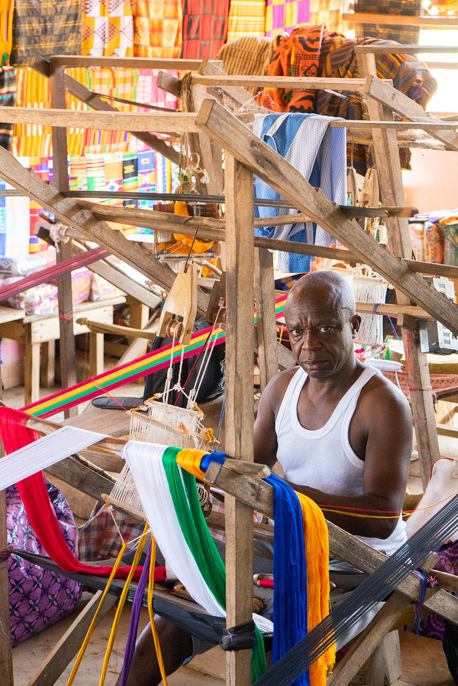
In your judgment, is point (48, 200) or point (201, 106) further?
point (48, 200)

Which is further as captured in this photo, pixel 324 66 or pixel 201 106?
pixel 324 66

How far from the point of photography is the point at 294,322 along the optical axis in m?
2.90

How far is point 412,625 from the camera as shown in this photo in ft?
12.2

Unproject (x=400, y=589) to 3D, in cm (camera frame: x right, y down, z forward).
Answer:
(47, 67, 262)

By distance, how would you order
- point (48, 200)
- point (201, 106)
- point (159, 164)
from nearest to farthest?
1. point (201, 106)
2. point (48, 200)
3. point (159, 164)

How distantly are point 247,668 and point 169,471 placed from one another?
556 millimetres

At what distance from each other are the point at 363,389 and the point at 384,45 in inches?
59.5

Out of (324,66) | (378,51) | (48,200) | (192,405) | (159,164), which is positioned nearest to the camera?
(192,405)

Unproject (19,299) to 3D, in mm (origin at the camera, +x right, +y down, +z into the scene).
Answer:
(-1405, -295, 6466)

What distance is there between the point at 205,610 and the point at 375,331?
71.5 inches

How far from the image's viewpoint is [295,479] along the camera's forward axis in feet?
9.84

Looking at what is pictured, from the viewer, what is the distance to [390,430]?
279cm

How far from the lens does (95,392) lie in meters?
3.62

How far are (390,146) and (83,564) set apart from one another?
1963 millimetres

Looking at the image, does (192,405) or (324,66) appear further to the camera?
(324,66)

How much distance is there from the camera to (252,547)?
88.7 inches

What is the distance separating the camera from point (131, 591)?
8.51 feet

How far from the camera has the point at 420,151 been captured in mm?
9106

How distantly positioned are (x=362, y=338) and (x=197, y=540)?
6.40ft

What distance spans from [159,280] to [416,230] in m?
3.61

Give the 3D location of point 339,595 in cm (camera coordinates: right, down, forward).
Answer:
(31, 71, 272)

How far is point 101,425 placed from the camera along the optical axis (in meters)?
4.72
